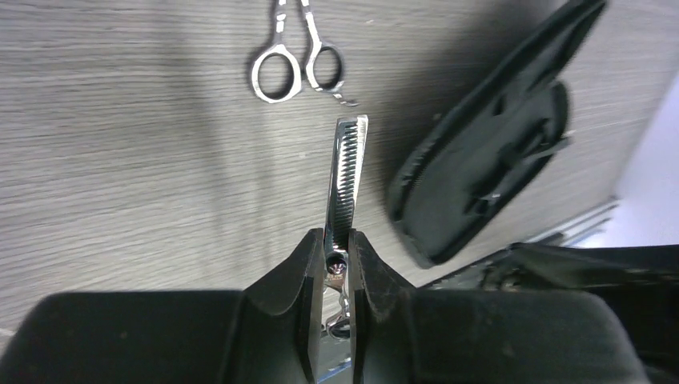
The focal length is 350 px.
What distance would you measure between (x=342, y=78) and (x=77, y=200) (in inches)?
5.72

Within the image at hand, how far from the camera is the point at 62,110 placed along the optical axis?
137 mm

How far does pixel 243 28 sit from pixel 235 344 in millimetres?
159

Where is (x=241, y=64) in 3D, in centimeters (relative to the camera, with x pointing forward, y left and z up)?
(16.7, 4.7, 6.2)

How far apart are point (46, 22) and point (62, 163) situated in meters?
0.055

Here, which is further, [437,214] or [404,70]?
[437,214]

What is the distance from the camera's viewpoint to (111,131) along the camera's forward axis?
0.150m

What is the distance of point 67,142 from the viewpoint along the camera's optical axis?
0.469 feet

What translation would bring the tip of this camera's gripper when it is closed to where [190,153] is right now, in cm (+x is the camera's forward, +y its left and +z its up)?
(2.4, 7.2, 3.8)

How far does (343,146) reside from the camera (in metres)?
0.124

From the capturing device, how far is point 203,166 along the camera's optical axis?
0.591ft

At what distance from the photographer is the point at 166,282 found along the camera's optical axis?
0.655ft

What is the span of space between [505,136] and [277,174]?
0.220 m

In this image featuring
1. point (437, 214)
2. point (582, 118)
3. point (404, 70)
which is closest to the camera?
point (404, 70)

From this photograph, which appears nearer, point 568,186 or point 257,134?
point 257,134

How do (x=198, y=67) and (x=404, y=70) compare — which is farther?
(x=404, y=70)

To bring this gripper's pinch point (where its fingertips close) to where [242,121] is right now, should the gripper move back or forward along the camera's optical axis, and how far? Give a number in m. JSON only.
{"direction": "forward", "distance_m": 0.031}

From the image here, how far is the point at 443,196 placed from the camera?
0.993ft

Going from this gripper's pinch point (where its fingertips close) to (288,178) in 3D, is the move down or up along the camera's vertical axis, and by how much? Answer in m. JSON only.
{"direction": "up", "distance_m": 0.027}

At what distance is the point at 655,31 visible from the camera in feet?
1.331

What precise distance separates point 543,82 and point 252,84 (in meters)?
0.259

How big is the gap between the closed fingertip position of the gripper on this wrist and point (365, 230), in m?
0.133

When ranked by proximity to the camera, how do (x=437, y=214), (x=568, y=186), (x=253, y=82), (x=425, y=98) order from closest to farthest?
(x=253, y=82)
(x=425, y=98)
(x=437, y=214)
(x=568, y=186)

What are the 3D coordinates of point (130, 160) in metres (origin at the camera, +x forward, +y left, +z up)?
(0.160, 0.097, 0.015)

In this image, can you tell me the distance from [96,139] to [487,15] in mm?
251

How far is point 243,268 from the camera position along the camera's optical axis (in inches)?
8.93

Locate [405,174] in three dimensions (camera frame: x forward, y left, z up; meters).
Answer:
(0.250, -0.048, 0.013)
